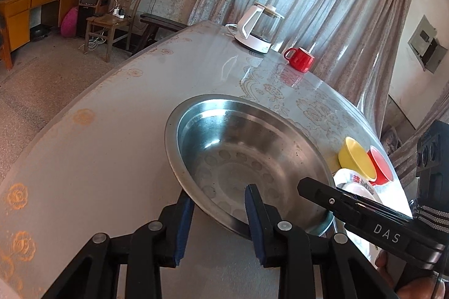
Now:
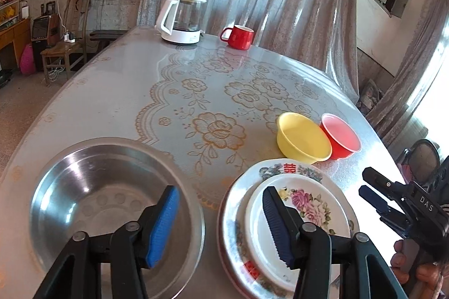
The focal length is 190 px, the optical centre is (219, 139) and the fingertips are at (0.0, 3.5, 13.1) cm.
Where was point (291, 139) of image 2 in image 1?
[354, 157]
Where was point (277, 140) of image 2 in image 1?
[338, 156]
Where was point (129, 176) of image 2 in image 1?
[254, 140]
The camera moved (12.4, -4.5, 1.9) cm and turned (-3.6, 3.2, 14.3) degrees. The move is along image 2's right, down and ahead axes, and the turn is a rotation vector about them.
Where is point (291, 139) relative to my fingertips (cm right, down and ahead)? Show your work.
In image 1: (354, 157)
Lens distortion: too large to triangulate
Depth by eye ≈ 35.3 cm
Right of the camera ≈ 14.0 cm
Down from the camera ≈ 0.0 cm
From the fingertips = (right, down, depth) - fingertips = (14.0, 0.0, 35.3) - (0.0, 3.5, 13.1) = (14.0, -3.5, 22.2) cm
If I closed now, would that point be between the fingertips? no
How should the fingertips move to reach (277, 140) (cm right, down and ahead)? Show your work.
In image 1: (338, 156)
Lens distortion: too large to triangulate
Depth by eye ≈ 32.5 cm
Right of the camera ≈ 10.2 cm
Down from the camera ≈ 0.1 cm
From the fingertips = (right, down, depth) - fingertips = (10.2, 0.1, 32.5) - (0.0, 3.5, 13.1) = (10.2, -3.4, 19.4) cm
If I closed now, would that point be between the fingertips? no
